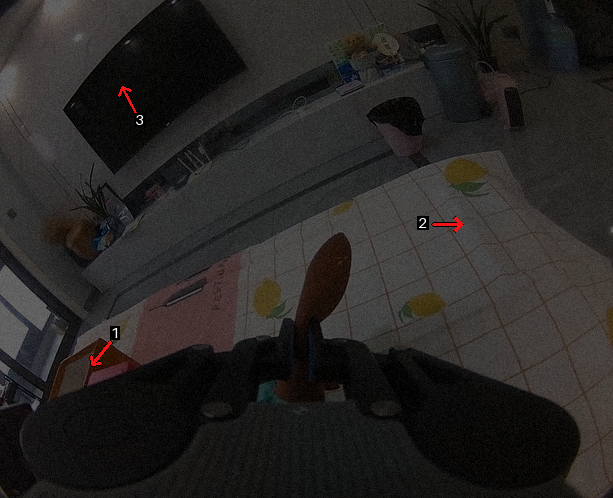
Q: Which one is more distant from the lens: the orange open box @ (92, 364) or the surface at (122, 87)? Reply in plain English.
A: The surface at (122, 87), it's more distant.
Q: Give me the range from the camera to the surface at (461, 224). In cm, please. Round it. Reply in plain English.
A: Somewhere near 30 centimetres.
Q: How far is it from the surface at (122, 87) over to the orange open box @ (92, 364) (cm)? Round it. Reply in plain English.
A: approx 171 centimetres
